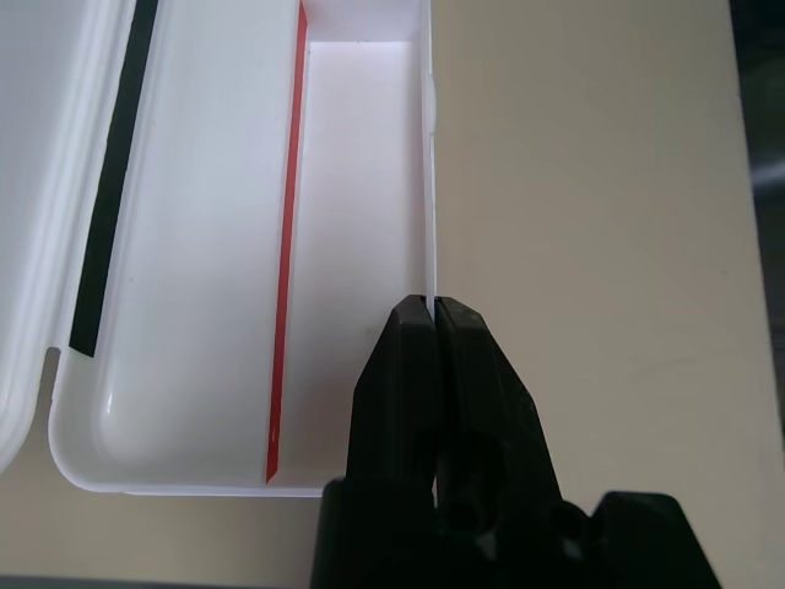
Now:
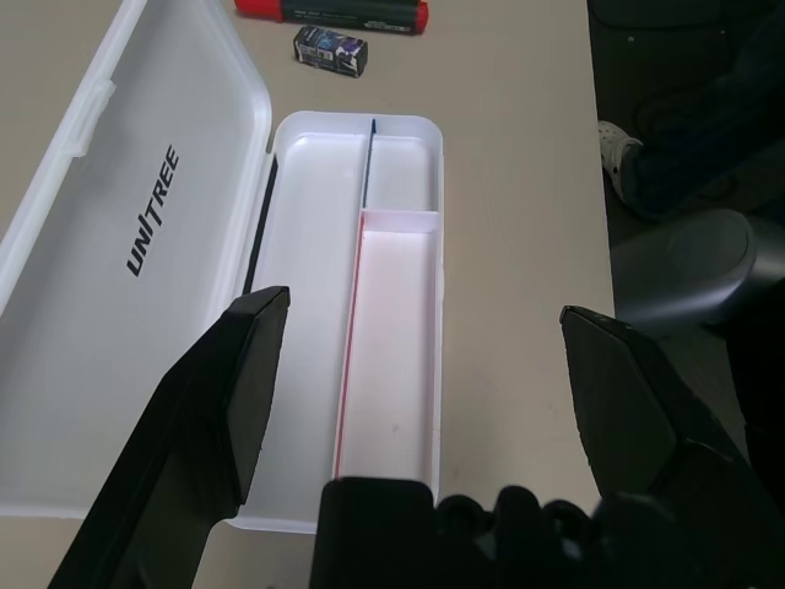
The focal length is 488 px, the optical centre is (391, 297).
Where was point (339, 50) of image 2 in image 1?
out of view
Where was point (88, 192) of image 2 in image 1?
out of view
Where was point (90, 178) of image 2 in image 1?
out of view
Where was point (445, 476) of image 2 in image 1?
hidden
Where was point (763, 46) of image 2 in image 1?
out of view
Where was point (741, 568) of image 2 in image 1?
on the gripper
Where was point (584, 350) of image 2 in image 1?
on the gripper
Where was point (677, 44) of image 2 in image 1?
out of view
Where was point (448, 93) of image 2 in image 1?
out of view
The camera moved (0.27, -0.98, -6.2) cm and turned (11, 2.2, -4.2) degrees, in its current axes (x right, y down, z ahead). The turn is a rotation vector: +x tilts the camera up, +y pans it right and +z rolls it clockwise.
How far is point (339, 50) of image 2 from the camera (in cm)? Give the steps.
In image 1: out of view, so can't triangulate
Estimated depth ≈ 27.9 cm
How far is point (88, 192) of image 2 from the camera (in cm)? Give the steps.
In image 1: out of view, so can't triangulate
Estimated depth ≈ 14.6 cm
